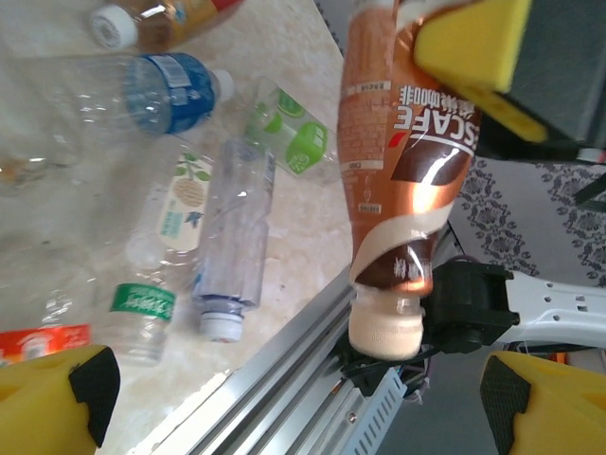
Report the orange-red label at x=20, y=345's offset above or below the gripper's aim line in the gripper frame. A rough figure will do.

Down by 2in.

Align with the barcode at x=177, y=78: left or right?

Left.

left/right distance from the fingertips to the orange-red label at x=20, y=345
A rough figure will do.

Left by 5in.

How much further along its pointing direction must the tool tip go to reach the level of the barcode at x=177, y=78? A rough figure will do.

9in.

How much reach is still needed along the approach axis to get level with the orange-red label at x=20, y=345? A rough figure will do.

3in.

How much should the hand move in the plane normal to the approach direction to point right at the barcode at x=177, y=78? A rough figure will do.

Left by 4in and up by 2in.

